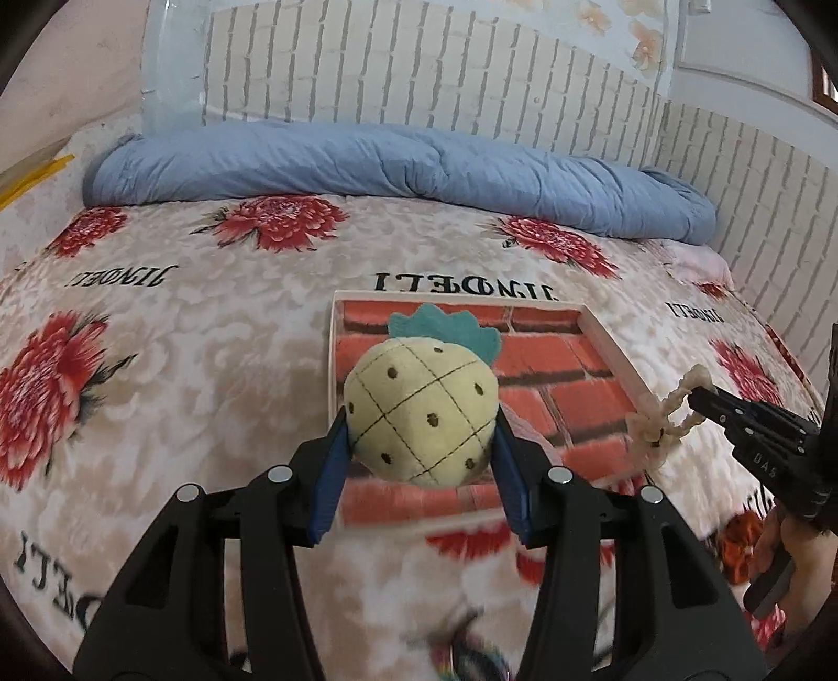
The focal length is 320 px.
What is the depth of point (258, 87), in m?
0.743
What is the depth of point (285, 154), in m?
0.590
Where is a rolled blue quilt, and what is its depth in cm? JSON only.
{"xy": [398, 168], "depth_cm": 64.3}
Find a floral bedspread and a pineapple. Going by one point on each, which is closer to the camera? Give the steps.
Floral bedspread: at (210, 336), depth ≈ 29.1 cm
Pineapple: at (419, 404), depth ≈ 9.8 cm
Compare the depths: 9.8 < 29.1
Answer: pineapple
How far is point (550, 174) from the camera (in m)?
0.725
